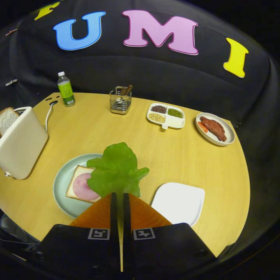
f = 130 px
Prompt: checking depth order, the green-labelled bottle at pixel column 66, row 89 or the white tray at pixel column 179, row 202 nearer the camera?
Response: white tray

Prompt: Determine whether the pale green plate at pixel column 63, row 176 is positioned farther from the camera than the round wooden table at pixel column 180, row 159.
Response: no

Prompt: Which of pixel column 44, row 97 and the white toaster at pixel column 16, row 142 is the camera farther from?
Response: pixel column 44, row 97

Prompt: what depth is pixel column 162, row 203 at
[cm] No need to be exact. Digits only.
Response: 28

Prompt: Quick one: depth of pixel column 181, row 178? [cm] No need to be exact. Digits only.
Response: 34

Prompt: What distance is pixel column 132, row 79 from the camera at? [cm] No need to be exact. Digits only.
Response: 63

